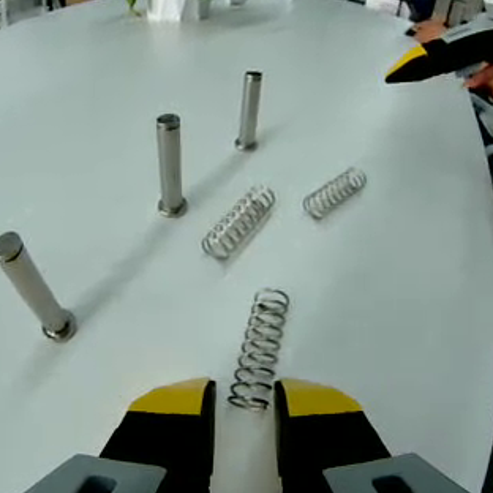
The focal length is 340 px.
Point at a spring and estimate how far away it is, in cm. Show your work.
Position in the image: (263, 334)
Endpoints: (242, 345), (279, 353)
Apparent size = sqrt((279 - 242)^2 + (353 - 345)^2) = 38 px
Actual size ≈ 1.7 cm
Distance = focal length * actual size / apparent size = 340 * 1.7 / 38 = 15.2 cm
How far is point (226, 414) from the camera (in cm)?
11.9
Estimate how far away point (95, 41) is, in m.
0.46
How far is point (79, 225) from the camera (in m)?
0.18
